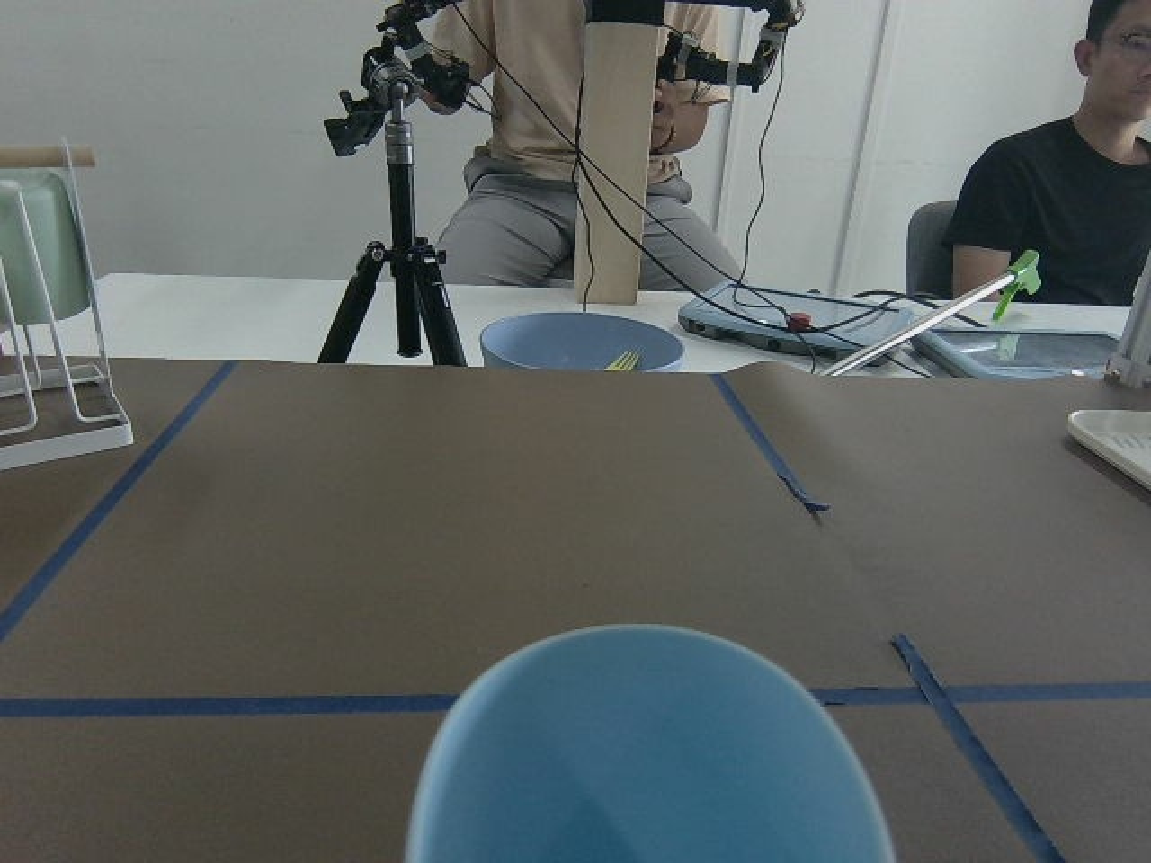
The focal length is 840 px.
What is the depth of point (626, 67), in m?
1.16
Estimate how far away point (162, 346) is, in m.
0.99
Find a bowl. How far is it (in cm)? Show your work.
Position in the image: (545, 340)
Edge pixels: (481, 339), (680, 342)
Size in the image = sqrt((680 - 481)**2 + (342 - 339)**2) = 199 px
Real size ~ 19.4 cm
Distance = focal length * real size / size in the image = 840 * 19.4 / 199 = 81.9 cm
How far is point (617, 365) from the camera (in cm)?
86.2
